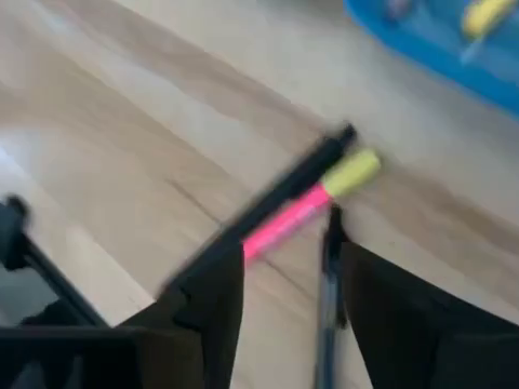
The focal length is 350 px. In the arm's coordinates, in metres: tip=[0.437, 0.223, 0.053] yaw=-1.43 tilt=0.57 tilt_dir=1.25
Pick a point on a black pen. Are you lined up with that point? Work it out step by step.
Black pen: at (327, 313)
Spot straight below the gripper: (341, 226)
Gap right in the picture ~ -0.006 m
Gap up in the picture ~ -0.042 m
Picture right, in the arm's axes = (cos(yaw), sin(yaw)) = (cos(-1.43), sin(-1.43)) = (0.140, -0.990)
Picture up, in the arm's axes = (-sin(yaw), cos(yaw)) = (0.990, 0.140)
Move = gap right * picture right + gap up * picture up = -0.006 * (0.140, -0.990) + (-0.042) * (0.990, 0.140) = (-0.042, 0.000) m
New position = tip + move = (0.437, 0.223) + (-0.042, 0.000) = (0.395, 0.223) m
Length of the move = sqrt((-0.042)**2 + 0.000**2) = 0.042 m
Lined up (within 0.02 m)? 0.042 >= 0.02, so no
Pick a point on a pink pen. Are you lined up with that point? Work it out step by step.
Pink pen: at (282, 216)
Spot straight below the gripper: (341, 226)
Gap right in the picture ~ -0.027 m
Gap up in the picture ~ 0.002 m
Picture right, in the arm's axes = (cos(yaw), sin(yaw)) = (cos(-1.43), sin(-1.43)) = (0.140, -0.990)
Picture up, in the arm's axes = (-sin(yaw), cos(yaw)) = (0.990, 0.140)
Move = gap right * picture right + gap up * picture up = -0.027 * (0.140, -0.990) + 0.002 * (0.990, 0.140) = (-0.002, 0.027) m
New position = tip + move = (0.437, 0.223) + (-0.002, 0.027) = (0.435, 0.250) m
Length of the move = sqrt((-0.002)**2 + 0.027**2) = 0.027 m
Lined up (within 0.02 m)? 0.027 >= 0.02, so no
